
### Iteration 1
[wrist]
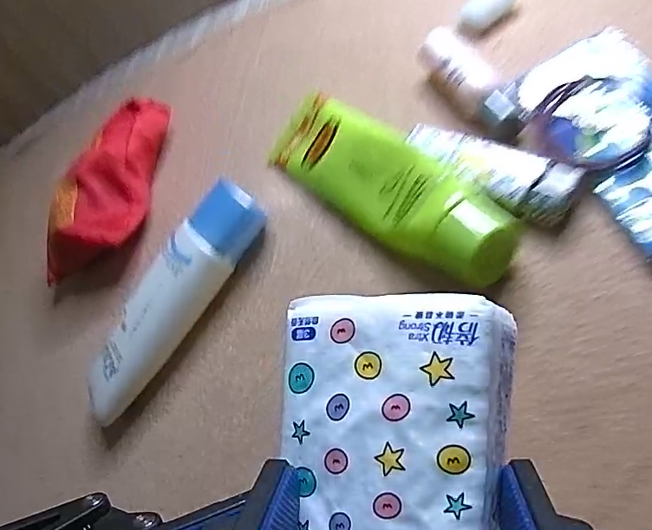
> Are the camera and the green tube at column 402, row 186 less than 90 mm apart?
No

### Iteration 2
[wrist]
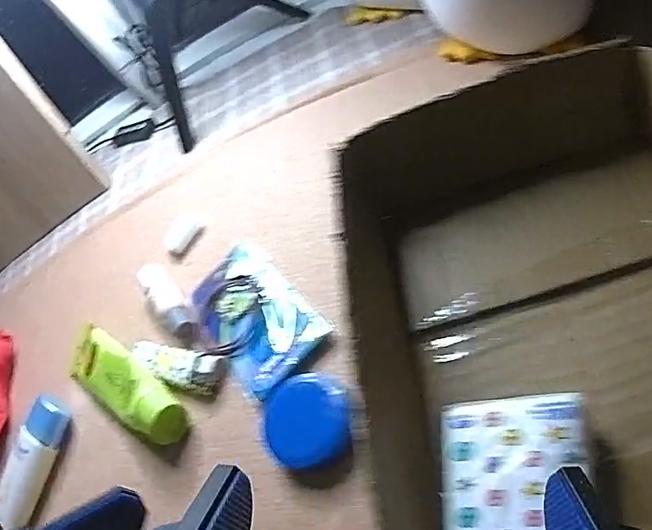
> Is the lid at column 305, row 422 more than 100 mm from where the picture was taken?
Yes
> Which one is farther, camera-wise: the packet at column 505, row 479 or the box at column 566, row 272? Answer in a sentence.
Comparing the packet at column 505, row 479 with the box at column 566, row 272, the object at greater depth is the box.
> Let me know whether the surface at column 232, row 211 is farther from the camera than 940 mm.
No

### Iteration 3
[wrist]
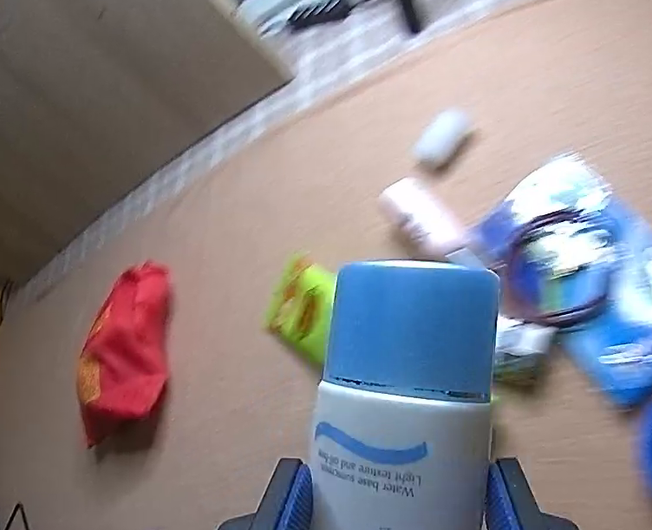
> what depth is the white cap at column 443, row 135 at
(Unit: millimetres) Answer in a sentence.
In this image, the depth of the white cap at column 443, row 135 is roughly 275 mm.

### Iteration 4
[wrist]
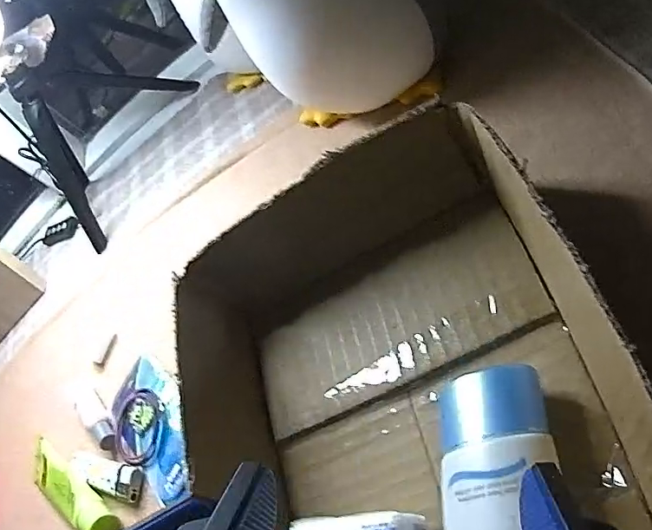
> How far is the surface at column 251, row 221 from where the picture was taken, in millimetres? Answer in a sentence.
The range from the camera to the surface at column 251, row 221 is 266 mm.
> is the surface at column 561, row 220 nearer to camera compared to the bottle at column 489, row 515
No
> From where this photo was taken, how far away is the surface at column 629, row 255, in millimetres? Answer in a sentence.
Looking through the camera, the surface at column 629, row 255 is about 214 mm away.
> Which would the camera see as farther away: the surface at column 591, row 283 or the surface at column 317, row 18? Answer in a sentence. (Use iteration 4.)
Of the surface at column 591, row 283 and the surface at column 317, row 18, the more remote from the camera is the surface at column 317, row 18.

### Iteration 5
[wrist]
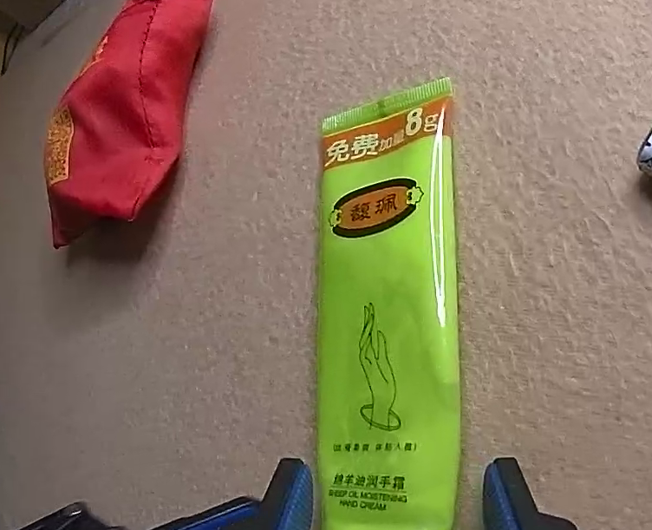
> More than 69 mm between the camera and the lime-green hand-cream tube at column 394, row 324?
Yes
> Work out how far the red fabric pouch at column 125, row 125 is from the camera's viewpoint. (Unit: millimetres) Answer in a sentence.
The distance from the camera to the red fabric pouch at column 125, row 125 comes out to 212 mm.
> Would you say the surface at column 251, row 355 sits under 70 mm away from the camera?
No
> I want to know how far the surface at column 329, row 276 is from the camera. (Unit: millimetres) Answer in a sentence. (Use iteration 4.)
The surface at column 329, row 276 lies at roughly 298 mm from the camera.
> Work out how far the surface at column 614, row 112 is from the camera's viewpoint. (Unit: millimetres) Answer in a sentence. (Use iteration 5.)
The surface at column 614, row 112 lies at roughly 118 mm from the camera.
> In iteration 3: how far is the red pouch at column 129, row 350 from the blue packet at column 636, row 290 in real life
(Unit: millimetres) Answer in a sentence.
A straight line from the blue packet at column 636, row 290 to the red pouch at column 129, row 350 would be 313 mm long.
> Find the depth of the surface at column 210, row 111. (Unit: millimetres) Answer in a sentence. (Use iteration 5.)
The depth of the surface at column 210, row 111 is 226 mm.
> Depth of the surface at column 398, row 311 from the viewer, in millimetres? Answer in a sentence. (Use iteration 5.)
The range from the camera to the surface at column 398, row 311 is 131 mm.
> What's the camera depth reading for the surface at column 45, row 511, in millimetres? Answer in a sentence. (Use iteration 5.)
The surface at column 45, row 511 has a depth from the camera of 274 mm.
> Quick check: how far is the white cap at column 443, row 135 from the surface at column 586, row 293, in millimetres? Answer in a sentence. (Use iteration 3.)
distance from the white cap at column 443, row 135 to the surface at column 586, row 293 is roughly 120 mm
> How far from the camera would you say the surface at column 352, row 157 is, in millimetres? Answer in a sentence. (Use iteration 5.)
The camera depth at the surface at column 352, row 157 is 156 mm.
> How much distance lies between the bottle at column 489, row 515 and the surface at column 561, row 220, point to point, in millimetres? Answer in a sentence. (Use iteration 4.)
Measured in 3D, the distance from the bottle at column 489, row 515 to the surface at column 561, row 220 is 147 mm.
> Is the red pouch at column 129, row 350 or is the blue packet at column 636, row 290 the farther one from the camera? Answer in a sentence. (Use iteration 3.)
Of the red pouch at column 129, row 350 and the blue packet at column 636, row 290, the camera is farther from the red pouch.
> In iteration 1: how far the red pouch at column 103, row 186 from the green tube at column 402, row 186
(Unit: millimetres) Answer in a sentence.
Measured point to point, the red pouch at column 103, row 186 and the green tube at column 402, row 186 are 212 mm apart.
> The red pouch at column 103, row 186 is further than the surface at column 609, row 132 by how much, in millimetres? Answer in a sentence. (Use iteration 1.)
Measured from the camera, the red pouch at column 103, row 186 sits behind the surface at column 609, row 132 by 140 mm.
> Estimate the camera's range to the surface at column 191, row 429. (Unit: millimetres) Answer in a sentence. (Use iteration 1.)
Seen from the camera, the surface at column 191, row 429 lies at a depth of 252 mm.
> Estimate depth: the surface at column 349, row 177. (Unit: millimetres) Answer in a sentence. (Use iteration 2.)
Looking through the camera, the surface at column 349, row 177 is about 271 mm away.
